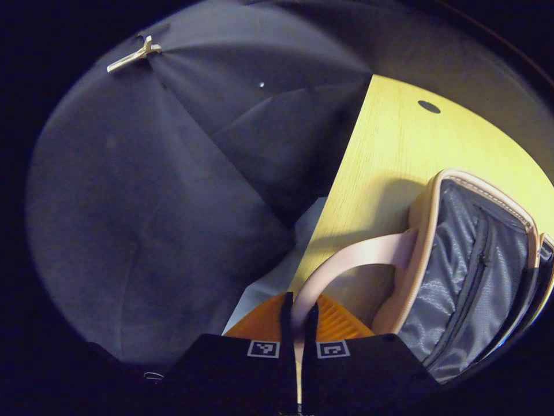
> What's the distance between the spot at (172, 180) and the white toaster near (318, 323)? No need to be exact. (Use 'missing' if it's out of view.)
missing
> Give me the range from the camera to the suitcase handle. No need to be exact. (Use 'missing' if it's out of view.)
12 centimeters
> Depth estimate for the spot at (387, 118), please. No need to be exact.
24 centimeters
